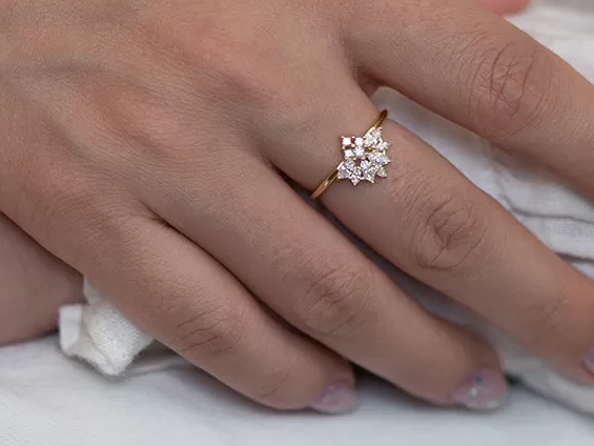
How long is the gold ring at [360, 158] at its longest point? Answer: roughly 18 mm
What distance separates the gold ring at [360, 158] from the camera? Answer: roughly 240 mm
